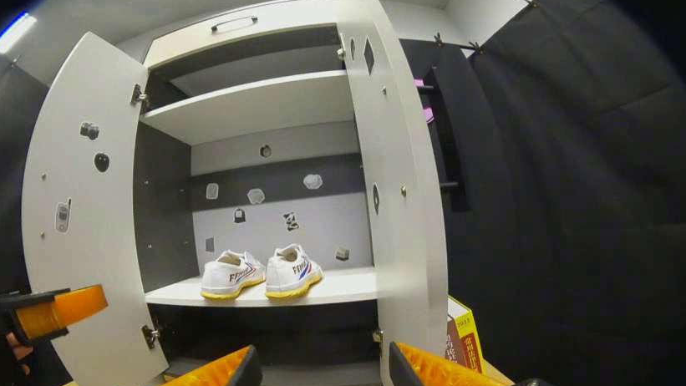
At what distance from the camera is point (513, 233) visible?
32.89 inches

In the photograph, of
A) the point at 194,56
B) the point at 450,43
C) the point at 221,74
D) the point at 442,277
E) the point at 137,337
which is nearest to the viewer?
the point at 442,277

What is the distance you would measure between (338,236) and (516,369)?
3.193 feet

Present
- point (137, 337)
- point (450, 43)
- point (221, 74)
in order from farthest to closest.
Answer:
point (450, 43)
point (221, 74)
point (137, 337)

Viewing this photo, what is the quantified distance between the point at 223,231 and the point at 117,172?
1.203 feet

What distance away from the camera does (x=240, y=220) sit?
69.3 centimetres

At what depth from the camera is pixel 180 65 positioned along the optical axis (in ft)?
1.678

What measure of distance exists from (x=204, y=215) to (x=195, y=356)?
0.441 m

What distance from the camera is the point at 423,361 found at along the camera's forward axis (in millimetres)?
108

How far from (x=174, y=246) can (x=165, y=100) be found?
17.56 inches

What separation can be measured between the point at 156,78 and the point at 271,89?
341mm

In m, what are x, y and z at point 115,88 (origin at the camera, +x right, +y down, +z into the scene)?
(-0.451, -0.267, 0.356)

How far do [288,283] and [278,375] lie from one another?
0.244 m

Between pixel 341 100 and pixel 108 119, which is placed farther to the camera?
pixel 341 100

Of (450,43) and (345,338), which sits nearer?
(345,338)

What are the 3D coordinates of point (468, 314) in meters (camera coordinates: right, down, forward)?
(0.255, 0.261, 0.435)

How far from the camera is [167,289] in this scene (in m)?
0.472

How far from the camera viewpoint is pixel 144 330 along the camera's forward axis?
0.358 metres

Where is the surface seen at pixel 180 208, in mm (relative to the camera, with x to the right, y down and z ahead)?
(-438, 37, 625)

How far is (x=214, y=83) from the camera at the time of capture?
2.145 ft

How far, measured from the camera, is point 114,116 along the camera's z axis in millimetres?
364

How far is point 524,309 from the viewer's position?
734 mm

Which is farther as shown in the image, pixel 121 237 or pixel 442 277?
pixel 121 237
